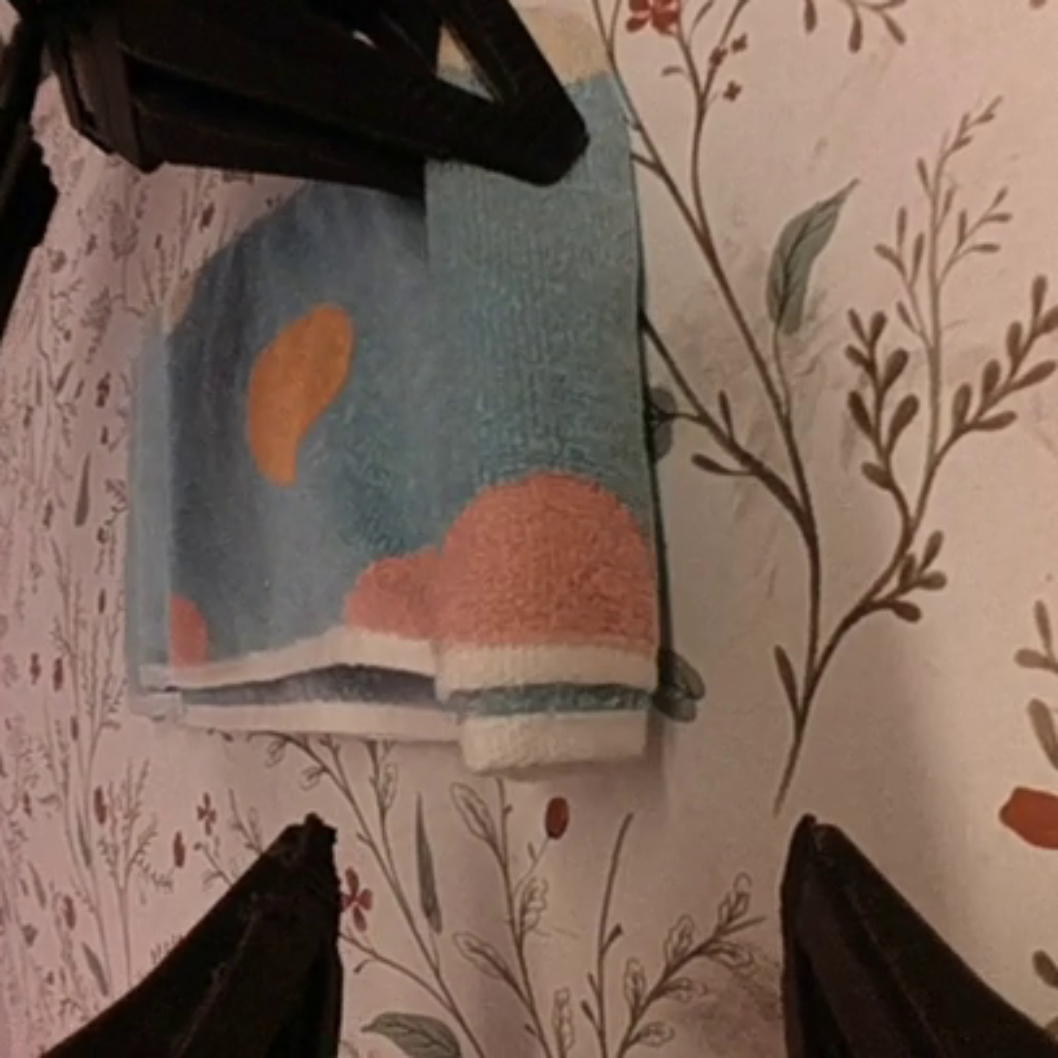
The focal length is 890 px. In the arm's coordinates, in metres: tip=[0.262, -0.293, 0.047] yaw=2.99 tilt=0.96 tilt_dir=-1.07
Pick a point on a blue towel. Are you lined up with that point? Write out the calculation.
Blue towel: pixel (391, 474)
Going straight down, the gripper lands at: (749, 812)
Error right in the picture: about -0.064 m
Error up in the picture: about 0.059 m
Picture right, in the arm's axes = (cos(yaw), sin(yaw)) = (cos(2.99), sin(2.99)) = (-0.989, 0.151)
Picture up, in the arm's axes = (-sin(yaw), cos(yaw)) = (-0.151, -0.989)
Move = error right * picture right + error up * picture up = -0.064 * (-0.989, 0.151) + 0.059 * (-0.151, -0.989) = (0.054, -0.068) m
Target = tip + move = (0.262, -0.293) + (0.054, -0.068) = (0.316, -0.361) m
Length of the move = sqrt(0.054^2 + (-0.068)^2) = 0.087 m
Lined up (within 0.02 m)? 0.087 >= 0.02, so no
